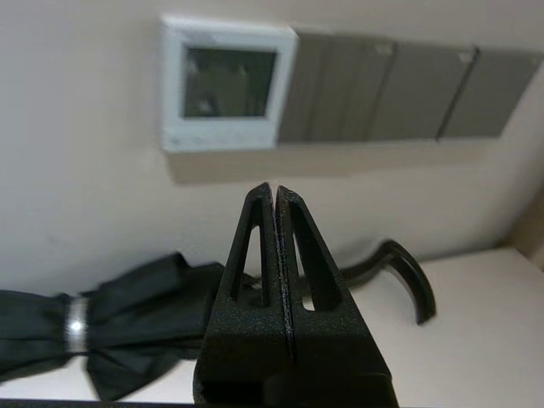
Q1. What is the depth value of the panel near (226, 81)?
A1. 0.244 m

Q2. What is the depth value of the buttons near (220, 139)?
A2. 0.268 m

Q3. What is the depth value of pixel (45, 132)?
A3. 0.233 m

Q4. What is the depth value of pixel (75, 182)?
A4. 0.263 m

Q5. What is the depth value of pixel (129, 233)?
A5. 0.310 m

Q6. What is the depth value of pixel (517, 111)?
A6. 0.401 m

